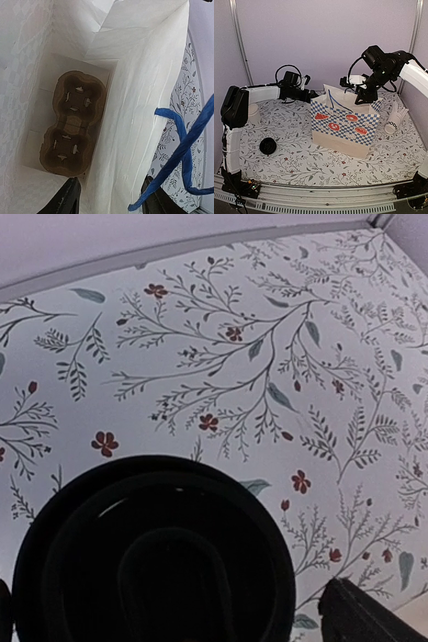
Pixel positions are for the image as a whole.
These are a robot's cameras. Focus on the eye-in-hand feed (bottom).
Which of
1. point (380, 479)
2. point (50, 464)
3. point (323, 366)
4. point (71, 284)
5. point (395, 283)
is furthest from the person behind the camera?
point (395, 283)

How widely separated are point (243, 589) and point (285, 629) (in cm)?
2.1

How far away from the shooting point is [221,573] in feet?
0.318

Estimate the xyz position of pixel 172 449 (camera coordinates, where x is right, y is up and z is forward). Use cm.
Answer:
(-2.7, -1.4, 24.4)

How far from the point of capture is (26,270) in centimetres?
26.8

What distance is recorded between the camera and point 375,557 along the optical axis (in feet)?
0.876

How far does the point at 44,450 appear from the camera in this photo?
21.3 centimetres

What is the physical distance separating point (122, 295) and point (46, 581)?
25.2 cm

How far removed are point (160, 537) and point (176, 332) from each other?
0.219 metres

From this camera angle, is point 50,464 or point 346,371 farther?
point 346,371

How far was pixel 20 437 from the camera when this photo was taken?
210mm

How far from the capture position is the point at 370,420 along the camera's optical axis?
0.326 meters

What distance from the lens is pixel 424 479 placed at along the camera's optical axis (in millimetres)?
324

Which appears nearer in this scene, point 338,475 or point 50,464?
point 50,464

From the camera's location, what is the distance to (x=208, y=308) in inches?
12.24

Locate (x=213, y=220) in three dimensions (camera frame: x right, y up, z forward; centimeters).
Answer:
(0.5, 22.4, 36.4)

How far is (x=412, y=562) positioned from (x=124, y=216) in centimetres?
39.0

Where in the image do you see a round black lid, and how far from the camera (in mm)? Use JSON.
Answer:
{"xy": [154, 569], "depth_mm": 93}
